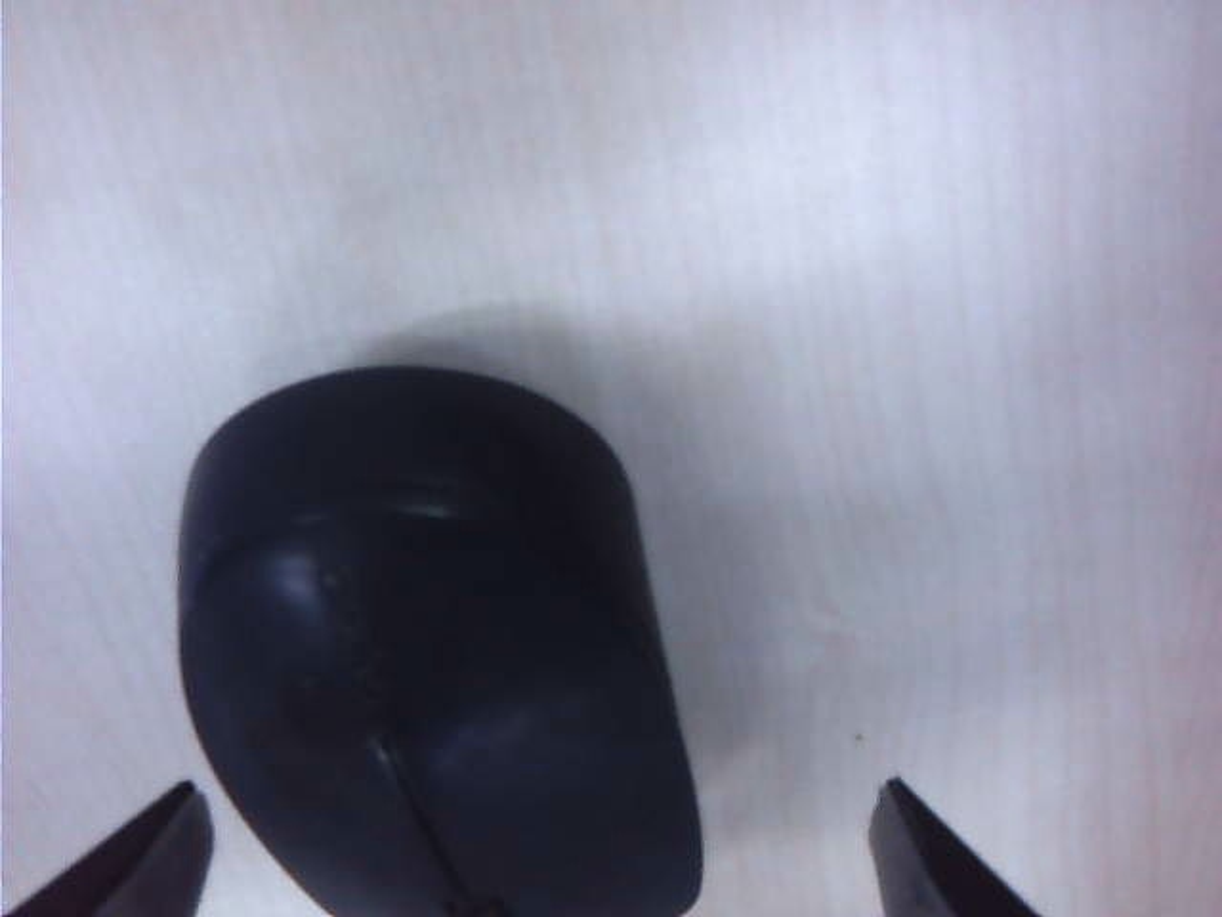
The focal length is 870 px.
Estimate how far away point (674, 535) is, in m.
0.129
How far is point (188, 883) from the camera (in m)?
0.080
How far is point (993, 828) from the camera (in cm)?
14.5
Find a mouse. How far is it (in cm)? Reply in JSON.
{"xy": [430, 642], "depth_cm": 9.8}
